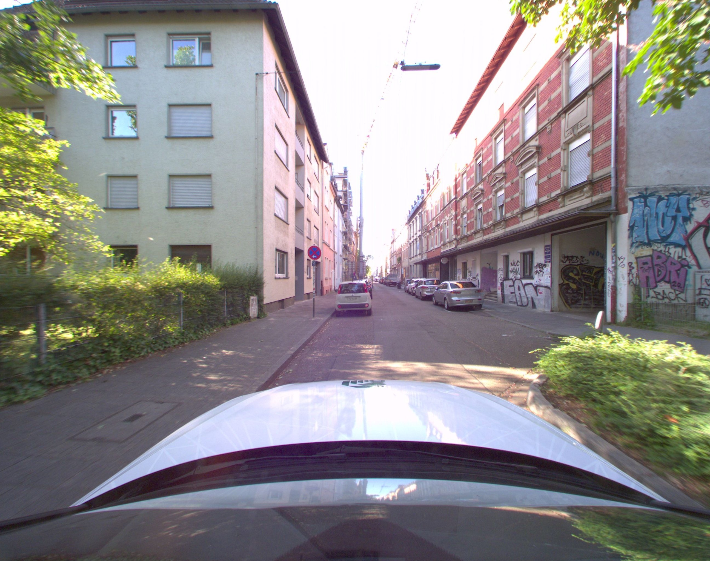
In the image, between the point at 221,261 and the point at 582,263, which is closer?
the point at 221,261

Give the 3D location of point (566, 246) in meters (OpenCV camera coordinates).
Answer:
(8.79, -1.37, 11.32)

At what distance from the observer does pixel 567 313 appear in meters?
10.6

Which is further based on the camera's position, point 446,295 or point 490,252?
point 490,252

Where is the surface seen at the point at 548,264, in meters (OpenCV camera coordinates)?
(8.22, -0.63, 11.60)

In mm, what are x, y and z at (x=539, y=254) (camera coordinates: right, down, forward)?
(8244, -1110, 12180)

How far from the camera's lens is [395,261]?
76985 mm

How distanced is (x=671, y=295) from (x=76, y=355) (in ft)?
46.6

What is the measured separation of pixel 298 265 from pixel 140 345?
12.7 m

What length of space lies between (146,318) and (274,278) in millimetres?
6551

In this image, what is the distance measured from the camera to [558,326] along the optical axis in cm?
838

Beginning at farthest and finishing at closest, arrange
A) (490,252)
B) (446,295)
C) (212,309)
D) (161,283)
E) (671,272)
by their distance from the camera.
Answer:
(490,252), (446,295), (671,272), (212,309), (161,283)

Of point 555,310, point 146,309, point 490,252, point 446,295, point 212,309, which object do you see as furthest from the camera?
point 490,252

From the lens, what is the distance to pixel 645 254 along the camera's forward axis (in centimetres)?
808

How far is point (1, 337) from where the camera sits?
3123 millimetres

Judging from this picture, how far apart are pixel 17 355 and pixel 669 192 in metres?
14.7

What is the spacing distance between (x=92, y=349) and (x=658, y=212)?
14050 mm

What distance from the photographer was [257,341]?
6419 mm

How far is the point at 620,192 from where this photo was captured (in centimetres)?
832

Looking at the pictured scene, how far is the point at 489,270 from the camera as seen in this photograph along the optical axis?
60.5ft

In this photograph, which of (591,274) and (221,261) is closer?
(221,261)

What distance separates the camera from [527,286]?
13.1m

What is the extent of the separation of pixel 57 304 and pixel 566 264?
49.7 ft
